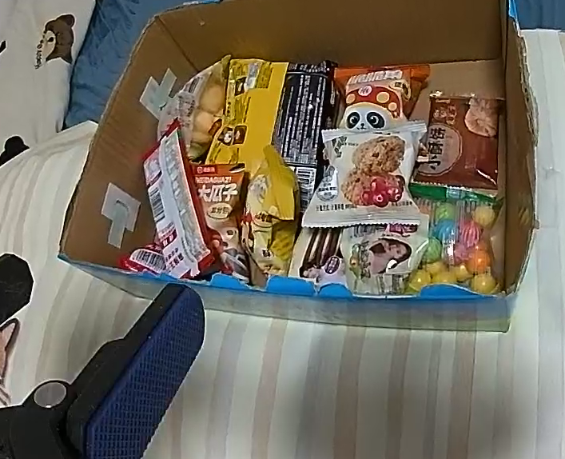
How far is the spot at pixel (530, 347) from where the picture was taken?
0.351 m
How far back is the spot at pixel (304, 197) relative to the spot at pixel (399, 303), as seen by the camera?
0.156 m
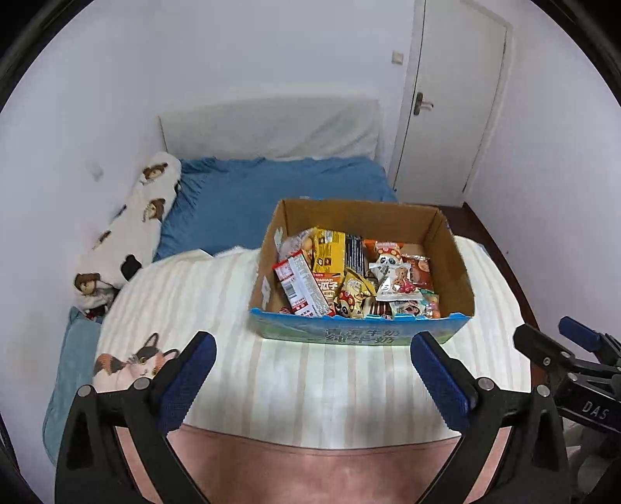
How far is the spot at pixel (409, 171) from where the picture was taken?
2.294 m
